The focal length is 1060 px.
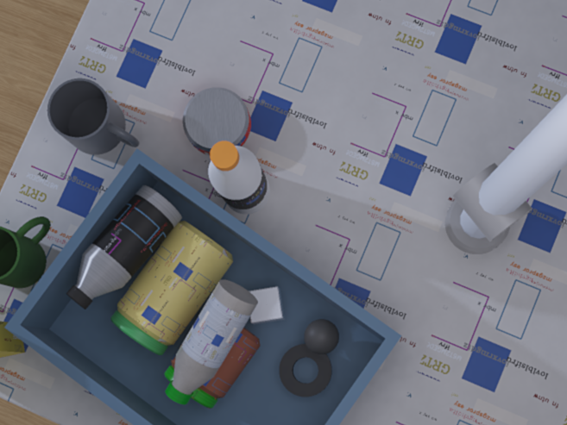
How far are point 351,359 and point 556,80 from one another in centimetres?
44.1

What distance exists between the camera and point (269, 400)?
4.307ft

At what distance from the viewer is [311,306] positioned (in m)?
1.327

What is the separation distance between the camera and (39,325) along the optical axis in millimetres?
1299

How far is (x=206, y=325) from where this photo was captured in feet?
3.905

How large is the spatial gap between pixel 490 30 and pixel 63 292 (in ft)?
2.092

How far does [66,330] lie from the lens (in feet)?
4.411

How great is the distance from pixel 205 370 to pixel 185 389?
0.121 ft

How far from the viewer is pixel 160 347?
1274 millimetres

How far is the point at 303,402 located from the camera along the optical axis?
1.310m

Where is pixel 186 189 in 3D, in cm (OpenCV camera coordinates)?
(-11.3, -2.7, 124.1)

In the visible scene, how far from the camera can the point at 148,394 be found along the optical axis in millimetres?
1325

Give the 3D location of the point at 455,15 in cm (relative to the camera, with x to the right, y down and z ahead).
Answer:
(22.3, -25.6, 137.3)

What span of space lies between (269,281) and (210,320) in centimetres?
16.4

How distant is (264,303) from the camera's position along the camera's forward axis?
50.88 inches

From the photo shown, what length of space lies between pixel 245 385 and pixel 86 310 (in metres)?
0.224

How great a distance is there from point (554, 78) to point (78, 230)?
0.628 meters

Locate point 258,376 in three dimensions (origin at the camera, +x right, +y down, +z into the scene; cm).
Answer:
(-3.1, 20.4, 131.8)
